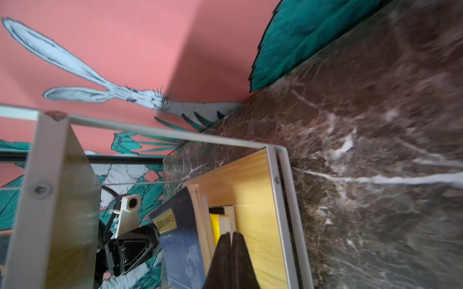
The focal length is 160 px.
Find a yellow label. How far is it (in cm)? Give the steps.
Position in the image: (164, 222)
Opposite edges: (161, 214), (169, 230)
Apparent span = sqrt((169 - 161)**2 + (230 - 214)**2) = 18 px
Actual span ~ 3.2 cm
Distance from the camera = focal length * actual span / apparent span = 160 * 3.2 / 18 = 28.4 cm
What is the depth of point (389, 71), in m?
0.13
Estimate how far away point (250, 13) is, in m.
0.15
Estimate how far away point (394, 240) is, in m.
0.12
